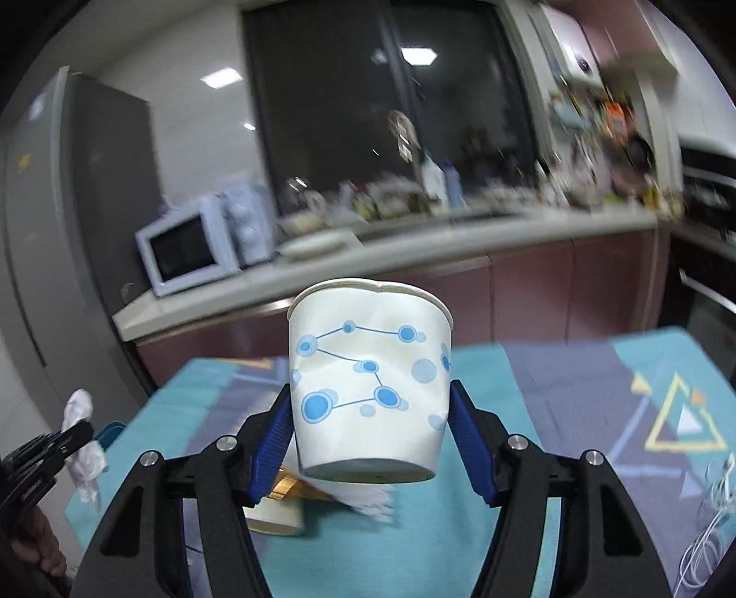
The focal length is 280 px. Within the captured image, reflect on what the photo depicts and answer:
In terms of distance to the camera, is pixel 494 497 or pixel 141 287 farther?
pixel 141 287

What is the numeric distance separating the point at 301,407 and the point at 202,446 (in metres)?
0.307

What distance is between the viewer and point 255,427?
0.278 feet

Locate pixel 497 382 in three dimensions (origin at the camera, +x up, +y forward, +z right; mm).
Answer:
(-74, 302, 149)

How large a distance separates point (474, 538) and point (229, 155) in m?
1.330

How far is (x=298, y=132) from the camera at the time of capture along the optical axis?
3.384 feet

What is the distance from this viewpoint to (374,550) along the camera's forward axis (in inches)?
6.57

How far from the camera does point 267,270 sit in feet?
2.386

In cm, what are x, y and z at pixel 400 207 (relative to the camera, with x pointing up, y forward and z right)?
(44.0, 104.7, 11.8)

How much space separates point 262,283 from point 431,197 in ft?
2.520

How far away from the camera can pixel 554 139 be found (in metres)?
1.044

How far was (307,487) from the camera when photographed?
18.7 centimetres

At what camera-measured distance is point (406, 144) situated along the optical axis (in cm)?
80.0

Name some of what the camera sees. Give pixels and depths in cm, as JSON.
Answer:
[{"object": "paper cup", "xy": [370, 387], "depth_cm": 9.4}, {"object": "desk", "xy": [575, 382], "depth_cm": 26.2}, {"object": "gold wrapper", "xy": [283, 483], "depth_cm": 18.8}, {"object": "kitchen counter", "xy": [414, 258], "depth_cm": 65.1}]

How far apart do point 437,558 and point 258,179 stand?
4.067ft

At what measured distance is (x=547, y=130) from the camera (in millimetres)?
1046

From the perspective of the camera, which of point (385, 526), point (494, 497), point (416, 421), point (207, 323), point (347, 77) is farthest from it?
point (347, 77)

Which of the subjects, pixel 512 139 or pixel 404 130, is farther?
pixel 512 139
